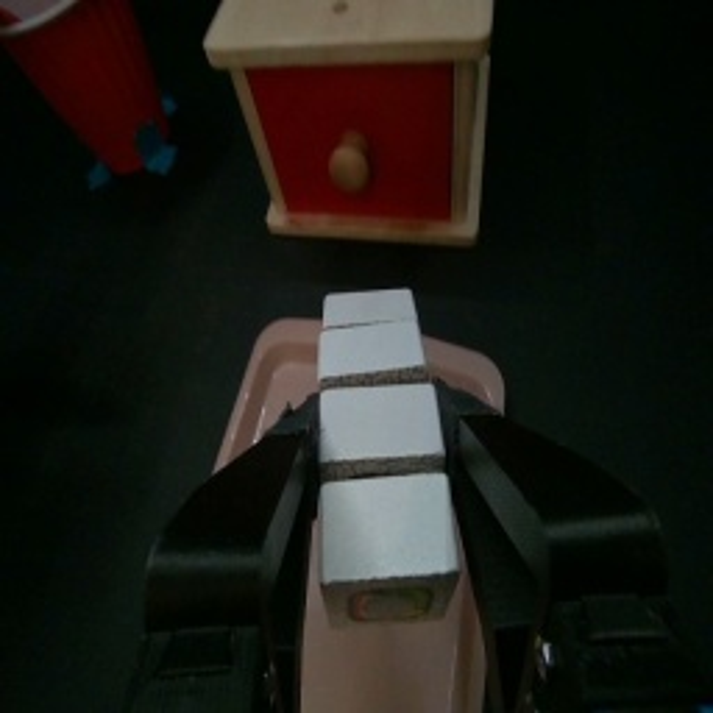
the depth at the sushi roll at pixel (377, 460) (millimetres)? 118
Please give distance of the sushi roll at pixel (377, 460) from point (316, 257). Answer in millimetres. 210
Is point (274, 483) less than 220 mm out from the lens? Yes.
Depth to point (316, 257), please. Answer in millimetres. 311
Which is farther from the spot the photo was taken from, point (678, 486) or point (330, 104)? point (330, 104)
